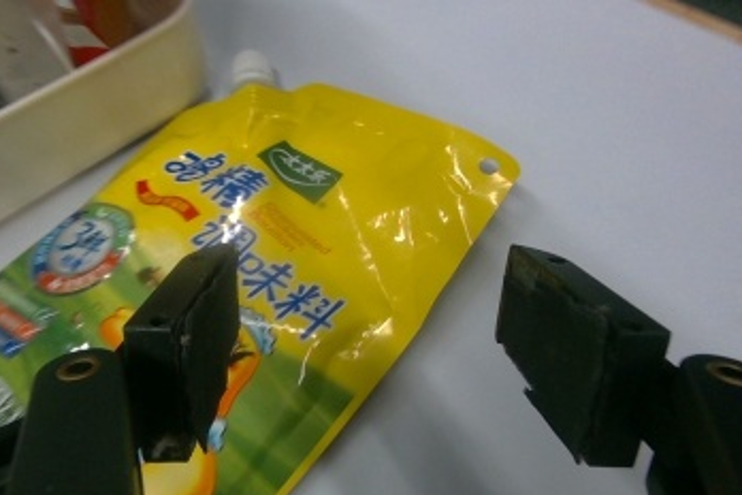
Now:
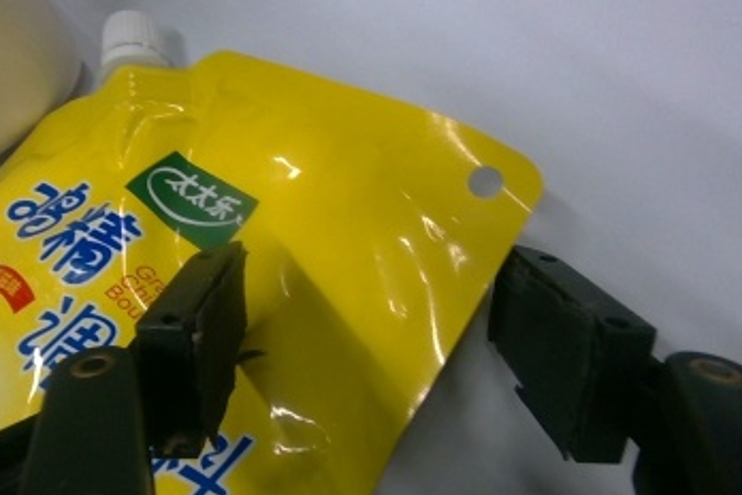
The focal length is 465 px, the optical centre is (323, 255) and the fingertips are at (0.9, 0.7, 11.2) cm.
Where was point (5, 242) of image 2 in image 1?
[167, 183]
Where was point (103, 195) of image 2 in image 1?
[238, 160]
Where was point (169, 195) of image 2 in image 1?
[282, 165]
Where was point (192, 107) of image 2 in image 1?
[294, 115]
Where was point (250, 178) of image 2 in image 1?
[336, 160]
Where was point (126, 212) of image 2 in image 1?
[258, 170]
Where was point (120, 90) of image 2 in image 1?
[245, 99]
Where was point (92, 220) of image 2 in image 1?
[235, 173]
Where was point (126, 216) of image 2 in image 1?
[259, 172]
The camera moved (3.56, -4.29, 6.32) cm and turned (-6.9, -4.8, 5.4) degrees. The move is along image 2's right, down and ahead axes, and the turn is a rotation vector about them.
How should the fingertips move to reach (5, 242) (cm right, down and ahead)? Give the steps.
In image 1: (167, 183)
Lens distortion: small
Without the rotation = (167, 183) rotated by (6.9, 4.8, -5.4) degrees = (197, 140)
Parallax in x = 197 - 5 = 192 px
Pixels from centre = 197 - 323 = -126 px
Depth = (focal length * move right - pixels from centre * move ahead) / parallax = (465 * 3.56 - (-126) * 6.32) / 192 = (1655.4 - (-796.32)) / 192 = 2451.72 / 192 = 12.8 cm
Right of the camera = (x - centre x) * depth / focal length = (5 - 323) * 12.8 / 465 = -8.8 cm
Down from the camera = (y - centre y) * depth / focal length = (242 - 255) * 12.8 / 465 = -0.4 cm
Offset = (right, down, depth) - fingertips = (-8.8, -0.4, 12.8) - (0.9, 0.7, 11.2) = (-9.7, -1.1, 1.6) cm
If I closed now, would that point be between the fingertips? no
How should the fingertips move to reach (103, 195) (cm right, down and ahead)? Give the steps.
In image 1: (238, 160)
Lens distortion: small
Without the rotation = (238, 160) rotated by (6.9, 4.8, -5.4) degrees = (264, 108)
Parallax in x = 264 - 103 = 161 px
Pixels from centre = 264 - 323 = -59 px
Depth = (focal length * move right - pixels from centre * move ahead) / parallax = (465 * 3.56 - (-59) * 6.32) / 161 = (1655.4 - (-372.88)) / 161 = 2028.28 / 161 = 12.6 cm
Right of the camera = (x - centre x) * depth / focal length = (103 - 323) * 12.6 / 465 = -6.0 cm
Down from the camera = (y - centre y) * depth / focal length = (195 - 255) * 12.6 / 465 = -1.6 cm
Offset = (right, down, depth) - fingertips = (-6.0, -1.6, 12.6) - (0.9, 0.7, 11.2) = (-6.9, -2.3, 1.4) cm
If I closed now, would that point be between the fingertips? no
